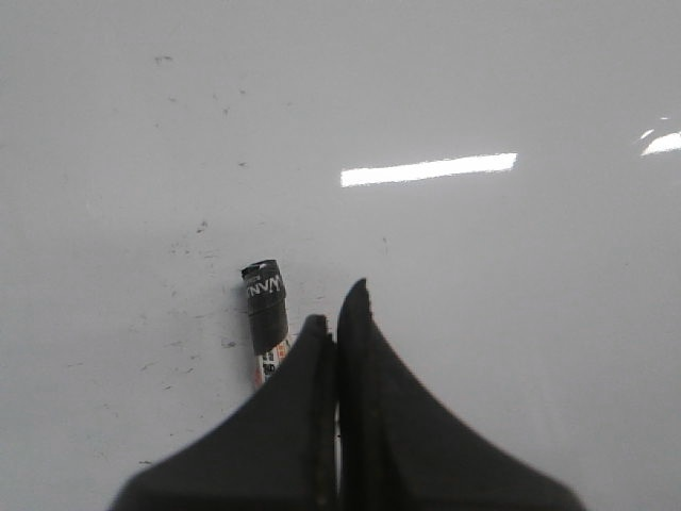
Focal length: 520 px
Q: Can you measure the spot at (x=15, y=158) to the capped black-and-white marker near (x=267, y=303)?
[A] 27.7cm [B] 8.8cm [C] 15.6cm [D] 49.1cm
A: C
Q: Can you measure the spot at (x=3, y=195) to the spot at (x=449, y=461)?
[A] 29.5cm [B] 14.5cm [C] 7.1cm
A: A
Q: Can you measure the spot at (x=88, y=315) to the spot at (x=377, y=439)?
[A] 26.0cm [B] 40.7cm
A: A
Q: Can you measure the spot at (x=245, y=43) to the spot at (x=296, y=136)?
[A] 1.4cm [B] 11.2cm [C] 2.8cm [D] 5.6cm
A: D
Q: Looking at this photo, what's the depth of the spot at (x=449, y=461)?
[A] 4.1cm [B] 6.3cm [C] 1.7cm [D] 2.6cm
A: B
